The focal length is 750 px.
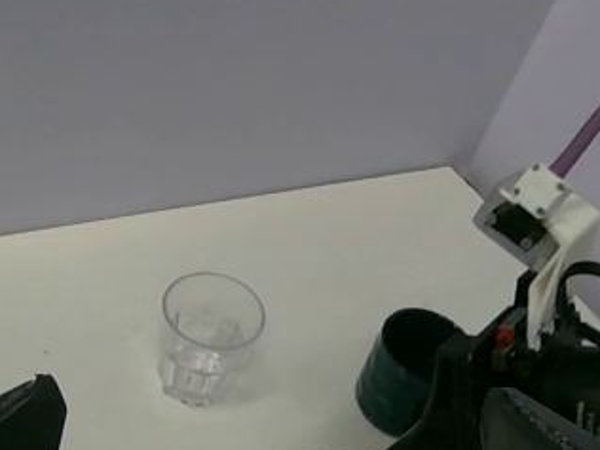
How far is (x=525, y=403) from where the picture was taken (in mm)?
130

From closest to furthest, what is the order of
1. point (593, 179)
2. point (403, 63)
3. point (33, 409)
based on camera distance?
1. point (33, 409)
2. point (403, 63)
3. point (593, 179)

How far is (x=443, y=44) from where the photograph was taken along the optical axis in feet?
2.855

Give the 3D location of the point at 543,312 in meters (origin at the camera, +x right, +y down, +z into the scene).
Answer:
(0.109, 0.039, 0.328)

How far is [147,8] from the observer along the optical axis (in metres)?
0.638

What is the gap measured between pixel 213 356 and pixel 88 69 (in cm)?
26.7

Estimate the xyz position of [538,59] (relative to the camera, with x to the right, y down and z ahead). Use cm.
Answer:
(29.8, -20.4, 95.7)

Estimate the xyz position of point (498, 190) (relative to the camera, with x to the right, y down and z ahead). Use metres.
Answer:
(0.089, -0.015, 0.338)

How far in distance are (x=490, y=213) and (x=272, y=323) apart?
16.19 inches

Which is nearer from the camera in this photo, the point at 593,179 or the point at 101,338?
the point at 101,338

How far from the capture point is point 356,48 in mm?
798

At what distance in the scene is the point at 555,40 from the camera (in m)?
0.935

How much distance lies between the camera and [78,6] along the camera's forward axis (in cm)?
60.5

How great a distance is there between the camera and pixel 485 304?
83.6 cm

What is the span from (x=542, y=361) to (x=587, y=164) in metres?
0.662

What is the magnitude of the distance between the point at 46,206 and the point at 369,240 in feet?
1.169

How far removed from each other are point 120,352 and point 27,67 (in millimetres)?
247

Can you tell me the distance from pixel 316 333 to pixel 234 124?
0.230 metres

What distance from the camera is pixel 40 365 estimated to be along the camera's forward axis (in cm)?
61.0

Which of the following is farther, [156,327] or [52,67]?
[156,327]

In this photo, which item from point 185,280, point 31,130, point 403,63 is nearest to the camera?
point 185,280

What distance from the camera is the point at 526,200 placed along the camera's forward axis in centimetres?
32.7

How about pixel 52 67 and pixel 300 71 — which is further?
pixel 300 71
